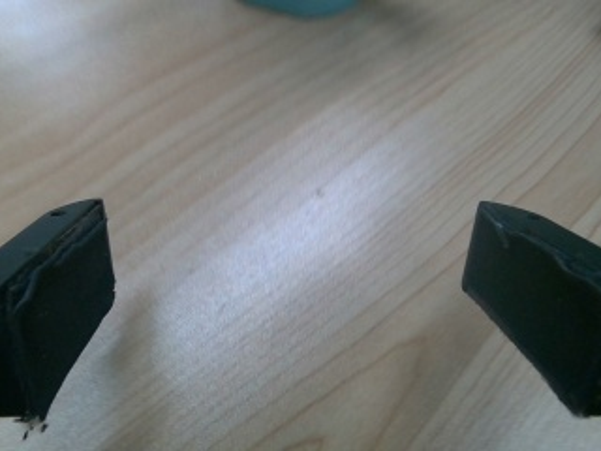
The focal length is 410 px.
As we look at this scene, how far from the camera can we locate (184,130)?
14.2 centimetres

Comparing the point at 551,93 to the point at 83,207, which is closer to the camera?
the point at 83,207

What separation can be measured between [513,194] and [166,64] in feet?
0.449

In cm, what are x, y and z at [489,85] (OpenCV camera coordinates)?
(7.6, -5.7, 17.3)

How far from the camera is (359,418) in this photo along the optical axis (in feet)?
0.349

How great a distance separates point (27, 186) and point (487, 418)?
151 mm

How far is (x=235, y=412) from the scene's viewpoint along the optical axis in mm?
103

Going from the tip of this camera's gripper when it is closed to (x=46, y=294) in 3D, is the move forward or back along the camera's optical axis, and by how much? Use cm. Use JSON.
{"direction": "back", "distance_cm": 4.7}

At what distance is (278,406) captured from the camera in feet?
0.344

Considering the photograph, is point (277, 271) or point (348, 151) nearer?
point (277, 271)

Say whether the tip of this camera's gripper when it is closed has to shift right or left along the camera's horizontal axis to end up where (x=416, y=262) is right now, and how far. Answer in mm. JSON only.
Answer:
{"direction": "right", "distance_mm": 36}

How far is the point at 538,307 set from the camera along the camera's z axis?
79 mm

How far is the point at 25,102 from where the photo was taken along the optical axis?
0.456ft

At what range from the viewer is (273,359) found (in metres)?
0.110

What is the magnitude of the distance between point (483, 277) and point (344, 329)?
4.1cm

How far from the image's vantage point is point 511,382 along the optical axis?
0.382 ft

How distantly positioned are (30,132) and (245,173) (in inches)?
3.01

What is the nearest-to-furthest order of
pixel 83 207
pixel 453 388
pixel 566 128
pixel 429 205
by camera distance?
1. pixel 83 207
2. pixel 453 388
3. pixel 429 205
4. pixel 566 128

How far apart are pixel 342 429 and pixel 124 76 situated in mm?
142

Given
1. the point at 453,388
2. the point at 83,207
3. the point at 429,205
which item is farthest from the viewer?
the point at 429,205

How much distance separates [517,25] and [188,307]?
192mm

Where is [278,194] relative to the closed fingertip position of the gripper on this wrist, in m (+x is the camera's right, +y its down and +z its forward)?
(-0.006, -0.018, 0.021)

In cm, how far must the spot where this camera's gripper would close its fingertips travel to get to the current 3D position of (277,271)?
1.2

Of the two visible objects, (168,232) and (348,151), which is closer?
(168,232)

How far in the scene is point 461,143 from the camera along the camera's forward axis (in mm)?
155

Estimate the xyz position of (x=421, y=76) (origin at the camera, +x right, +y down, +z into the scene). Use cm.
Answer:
(4.9, -6.1, 17.1)

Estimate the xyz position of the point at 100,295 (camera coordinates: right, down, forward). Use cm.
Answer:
(-4.4, 1.5, 8.5)
